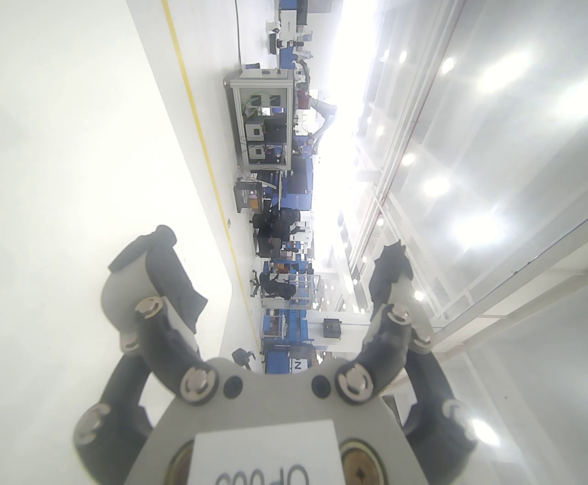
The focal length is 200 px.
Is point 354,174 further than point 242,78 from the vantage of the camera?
Yes

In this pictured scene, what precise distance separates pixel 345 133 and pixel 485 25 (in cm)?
270.5

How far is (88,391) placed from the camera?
277 millimetres

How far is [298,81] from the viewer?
3691mm

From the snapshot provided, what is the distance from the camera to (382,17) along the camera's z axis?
4.579 metres

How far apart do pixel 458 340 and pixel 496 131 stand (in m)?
4.304

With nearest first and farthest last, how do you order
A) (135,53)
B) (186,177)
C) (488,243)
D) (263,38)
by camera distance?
(135,53) → (186,177) → (488,243) → (263,38)

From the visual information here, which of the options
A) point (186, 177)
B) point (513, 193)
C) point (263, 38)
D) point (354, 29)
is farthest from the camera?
point (354, 29)

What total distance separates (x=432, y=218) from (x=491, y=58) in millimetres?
2683

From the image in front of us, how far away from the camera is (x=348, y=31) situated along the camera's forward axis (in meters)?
4.512

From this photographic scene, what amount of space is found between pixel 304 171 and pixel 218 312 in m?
3.506

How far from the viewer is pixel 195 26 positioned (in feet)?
6.057

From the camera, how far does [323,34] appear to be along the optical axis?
14.570ft

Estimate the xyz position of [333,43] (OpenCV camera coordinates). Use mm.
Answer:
(1128, -4403, 4579)

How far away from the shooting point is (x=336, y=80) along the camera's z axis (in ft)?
16.182

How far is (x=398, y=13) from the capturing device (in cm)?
455.7

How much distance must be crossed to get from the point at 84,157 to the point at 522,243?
4.604m

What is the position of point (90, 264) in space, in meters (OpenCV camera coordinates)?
(-0.260, 0.031, 0.277)

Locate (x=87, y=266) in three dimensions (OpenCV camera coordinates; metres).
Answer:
(-0.260, 0.033, 0.272)

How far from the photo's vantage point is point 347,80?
5007 mm

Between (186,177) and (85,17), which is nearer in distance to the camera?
(85,17)

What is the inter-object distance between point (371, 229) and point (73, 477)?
674.4 centimetres

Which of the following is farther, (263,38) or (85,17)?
(263,38)
